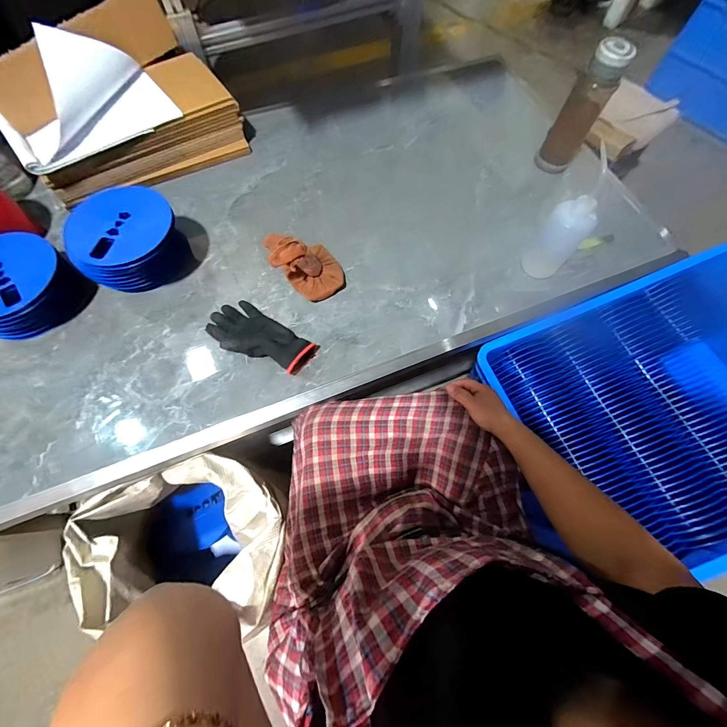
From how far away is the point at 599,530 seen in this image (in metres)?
0.40

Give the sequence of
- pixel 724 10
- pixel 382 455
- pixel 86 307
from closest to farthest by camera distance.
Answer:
pixel 382 455 → pixel 86 307 → pixel 724 10

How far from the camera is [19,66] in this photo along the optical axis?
1.996 feet

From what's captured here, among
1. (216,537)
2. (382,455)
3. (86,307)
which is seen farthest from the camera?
(216,537)

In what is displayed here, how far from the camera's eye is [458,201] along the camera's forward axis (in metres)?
0.74

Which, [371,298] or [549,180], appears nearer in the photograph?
[371,298]

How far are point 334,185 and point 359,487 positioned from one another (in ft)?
2.10

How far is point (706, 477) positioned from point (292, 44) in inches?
75.42

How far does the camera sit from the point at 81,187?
68.1 centimetres

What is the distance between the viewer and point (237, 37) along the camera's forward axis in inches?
35.66

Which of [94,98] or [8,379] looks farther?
[94,98]

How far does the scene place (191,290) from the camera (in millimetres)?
651

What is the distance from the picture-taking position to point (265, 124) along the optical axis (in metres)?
0.84

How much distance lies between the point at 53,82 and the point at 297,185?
0.45 m

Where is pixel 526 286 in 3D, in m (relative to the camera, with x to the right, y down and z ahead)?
(0.341, -0.161, 0.693)

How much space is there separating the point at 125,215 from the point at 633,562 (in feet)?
2.91

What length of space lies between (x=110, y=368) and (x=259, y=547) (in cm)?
40.4

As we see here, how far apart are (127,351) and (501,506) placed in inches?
27.06

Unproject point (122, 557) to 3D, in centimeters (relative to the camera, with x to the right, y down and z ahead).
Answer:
(-39.3, 31.6, 54.0)

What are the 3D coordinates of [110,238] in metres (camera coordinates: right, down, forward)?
(-0.429, -0.212, 0.561)

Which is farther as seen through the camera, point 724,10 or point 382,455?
point 724,10

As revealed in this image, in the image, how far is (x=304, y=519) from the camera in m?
0.49

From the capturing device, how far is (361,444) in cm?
52.3
